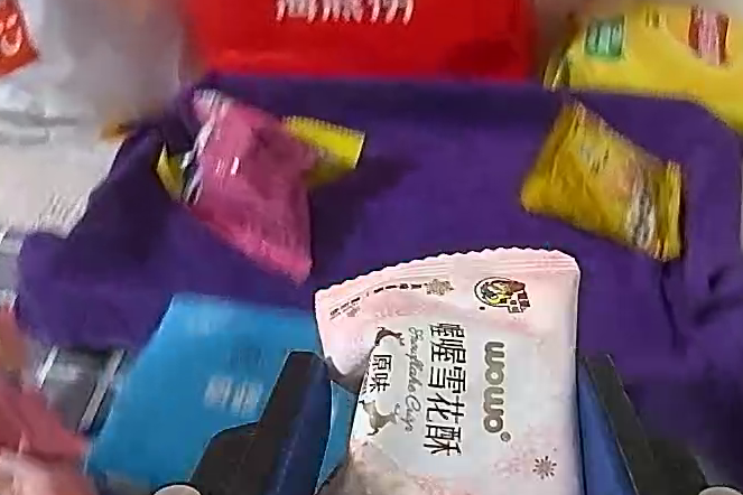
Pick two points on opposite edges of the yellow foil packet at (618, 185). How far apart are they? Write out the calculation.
Actual span ~ 4.9 cm
Opposite edges: (594, 231), (639, 146)
Span in the image = sqrt((639 - 594)**2 + (231 - 146)**2) = 96 px
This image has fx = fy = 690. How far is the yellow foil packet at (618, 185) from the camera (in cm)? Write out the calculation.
Depth = focal length * actual span / span in the image = 690 * 4.9 / 96 = 35.2 cm
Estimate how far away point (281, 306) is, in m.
0.327
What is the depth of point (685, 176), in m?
0.363
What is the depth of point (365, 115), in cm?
44.0
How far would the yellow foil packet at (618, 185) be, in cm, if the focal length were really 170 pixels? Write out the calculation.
Depth = focal length * actual span / span in the image = 170 * 4.9 / 96 = 8.7 cm
